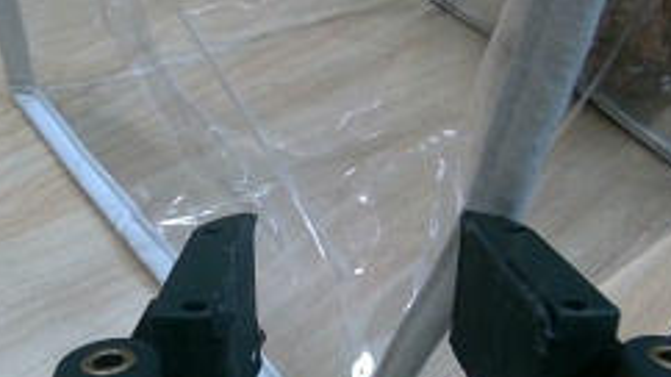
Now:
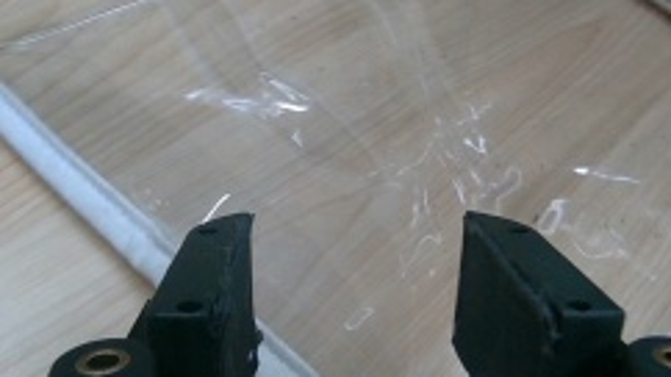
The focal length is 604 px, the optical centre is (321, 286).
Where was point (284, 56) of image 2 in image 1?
[269, 108]
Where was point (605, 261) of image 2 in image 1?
hidden
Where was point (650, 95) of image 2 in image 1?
[559, 158]
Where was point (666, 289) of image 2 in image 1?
hidden
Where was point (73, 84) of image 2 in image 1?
[110, 115]
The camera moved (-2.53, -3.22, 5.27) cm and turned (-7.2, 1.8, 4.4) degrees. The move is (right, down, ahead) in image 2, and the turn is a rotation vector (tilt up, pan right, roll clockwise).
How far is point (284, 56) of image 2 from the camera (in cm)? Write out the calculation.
Match in image 1: (269, 108)
Lens distortion: small
With the camera's turn undone = (269, 108) rotated by (7.2, -1.8, -4.4) degrees = (230, 27)
Shift in x = 230 - 284 = -54 px
Pixels from centre = 230 - 321 = -91 px
Depth = (focal length * move right - pixels from centre * move ahead) / shift = (604 * (-2.53) - (-91) * 5.27) / (-54) = (-1528.12 - (-479.57)) / (-54) = -1048.55 / (-54) = 19.4 cm
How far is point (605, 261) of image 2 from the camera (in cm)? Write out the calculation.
Match in image 1: hidden, so can't triangulate
Estimated depth: about 17.6 cm
